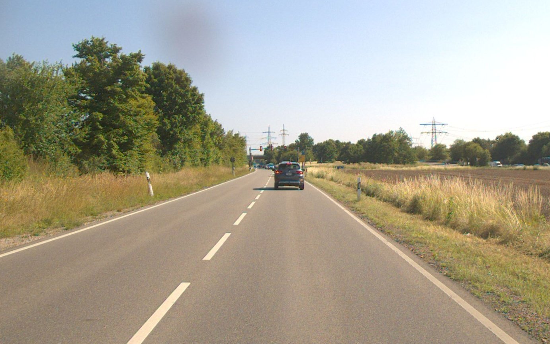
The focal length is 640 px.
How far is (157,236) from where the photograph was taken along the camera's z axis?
44.0ft

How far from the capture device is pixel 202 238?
13020 mm

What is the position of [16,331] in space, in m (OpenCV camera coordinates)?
(-2.31, 1.36, 5.90)

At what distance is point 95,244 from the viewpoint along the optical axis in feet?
39.4

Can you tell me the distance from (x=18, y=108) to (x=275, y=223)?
17.7 metres

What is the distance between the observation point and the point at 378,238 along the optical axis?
44.2 feet

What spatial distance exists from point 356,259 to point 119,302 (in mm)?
4477

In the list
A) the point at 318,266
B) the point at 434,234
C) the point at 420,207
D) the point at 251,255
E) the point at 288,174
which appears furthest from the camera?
the point at 288,174

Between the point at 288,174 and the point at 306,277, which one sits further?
the point at 288,174

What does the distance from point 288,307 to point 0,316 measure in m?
2.84

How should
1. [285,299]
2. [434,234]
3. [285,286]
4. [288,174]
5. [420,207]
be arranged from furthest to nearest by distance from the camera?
[288,174]
[420,207]
[434,234]
[285,286]
[285,299]

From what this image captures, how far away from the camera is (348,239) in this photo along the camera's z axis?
42.6 feet

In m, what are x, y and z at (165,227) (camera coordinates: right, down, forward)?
(-2.56, 1.24, 15.33)

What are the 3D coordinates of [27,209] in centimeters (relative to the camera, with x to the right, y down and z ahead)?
(-601, 86, 1593)

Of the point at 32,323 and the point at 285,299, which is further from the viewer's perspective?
the point at 285,299

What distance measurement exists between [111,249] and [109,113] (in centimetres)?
2414

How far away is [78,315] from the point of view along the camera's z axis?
257 inches

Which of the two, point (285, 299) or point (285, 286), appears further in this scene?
point (285, 286)

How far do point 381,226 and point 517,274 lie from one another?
22.3 feet

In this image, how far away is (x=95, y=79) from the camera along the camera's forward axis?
33.2 metres

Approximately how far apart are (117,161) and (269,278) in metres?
25.7

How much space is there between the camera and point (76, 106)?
111 feet

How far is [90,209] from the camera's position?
19.5m
